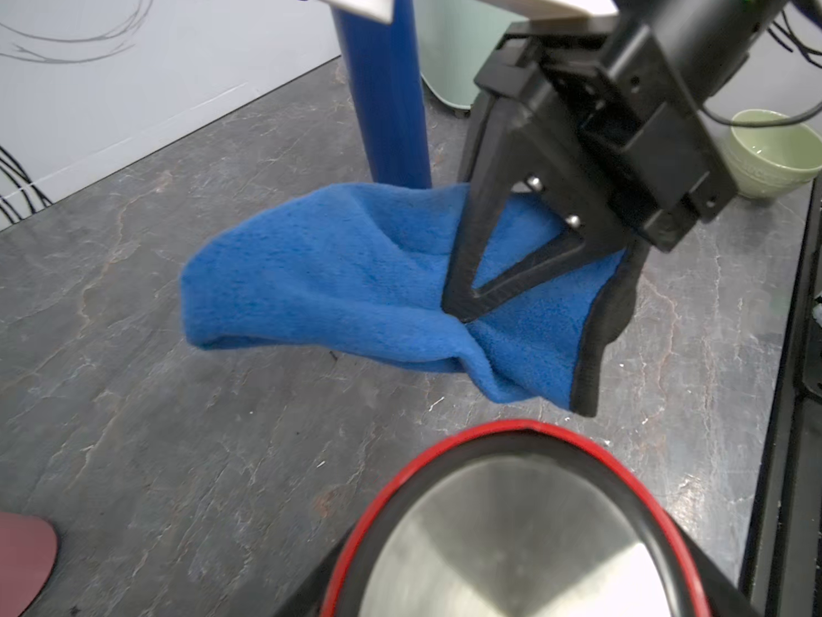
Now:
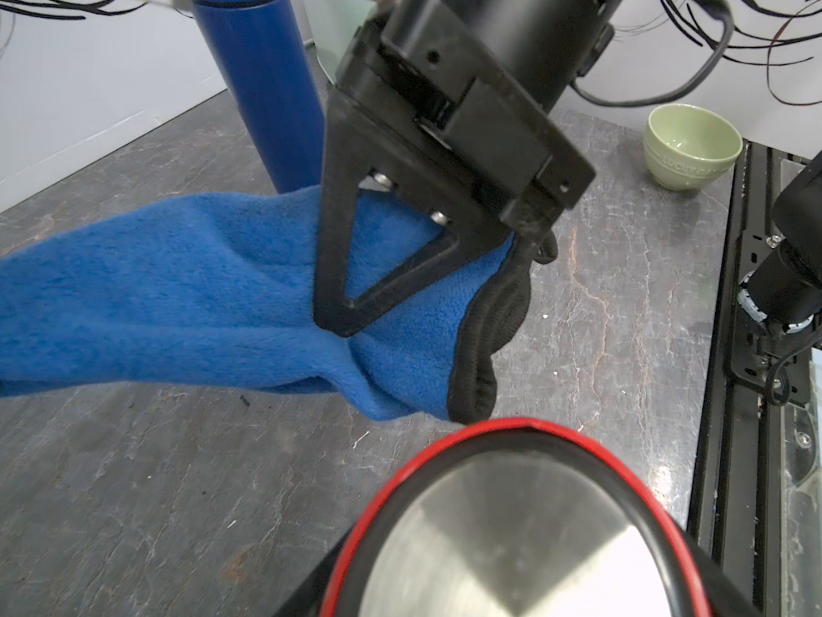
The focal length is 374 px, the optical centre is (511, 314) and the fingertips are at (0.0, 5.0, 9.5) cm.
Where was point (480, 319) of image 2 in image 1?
[605, 317]
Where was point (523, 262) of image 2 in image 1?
[636, 267]
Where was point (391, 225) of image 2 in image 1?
[522, 224]
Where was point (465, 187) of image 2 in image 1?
[604, 194]
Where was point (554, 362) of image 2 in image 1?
[620, 354]
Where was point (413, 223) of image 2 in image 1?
[541, 223]
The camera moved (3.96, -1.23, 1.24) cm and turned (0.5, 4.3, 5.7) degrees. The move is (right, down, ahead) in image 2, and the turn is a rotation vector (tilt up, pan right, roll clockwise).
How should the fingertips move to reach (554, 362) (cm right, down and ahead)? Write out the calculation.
Same point in image 1: (620, 354)
Lens distortion: small
With the camera's turn undone = (620, 354) rotated by (-0.5, -4.3, -5.7) degrees = (594, 347)
Shift in x = 594 - 554 = 40 px
Pixels from centre = 594 - 511 = 83 px
Depth = (focal length * move right - pixels from centre * move ahead) / shift = (374 * 3.96 - 83 * 1.24) / 40 = (1481.04 - 102.92) / 40 = 1378.12 / 40 = 34.5 cm
Right of the camera ≈ 3.9 cm
Down from the camera ≈ 4.2 cm
From the fingertips = (right, down, depth) - fingertips = (3.9, 4.2, 34.5) - (0.0, 5.0, 9.5) = (3.9, -0.8, 25.0) cm
Is that point where the fingertips would close? no
